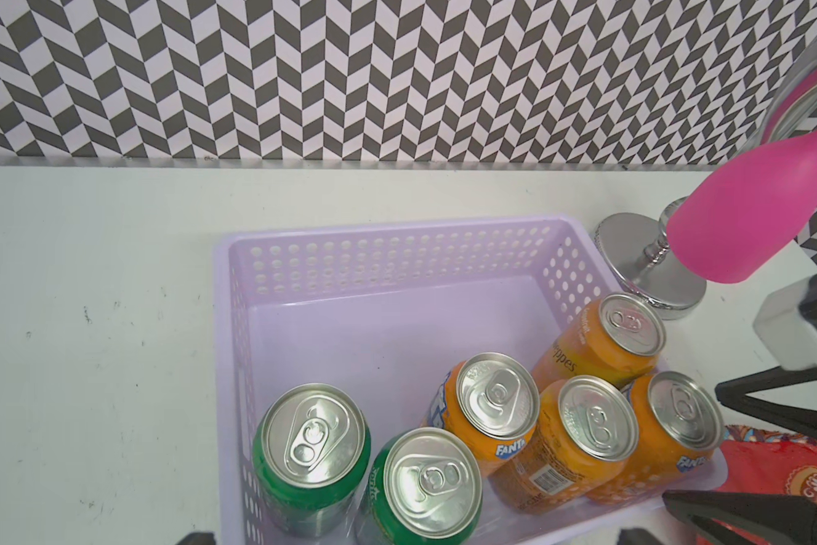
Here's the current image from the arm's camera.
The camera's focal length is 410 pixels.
**Which is closest to the gripper fingers — the pale-lilac perforated basket at (383,242) or the barcode can at (595,429)?**
The barcode can

**Relative to the gripper, how far over to the left or right is the corner Fanta can at (685,422), in cm?**
19.3 centimetres right

**How far does the arm still need to advance before the fingertips are even with the corner Fanta can at (685,422), in cm?**
15.0 centimetres

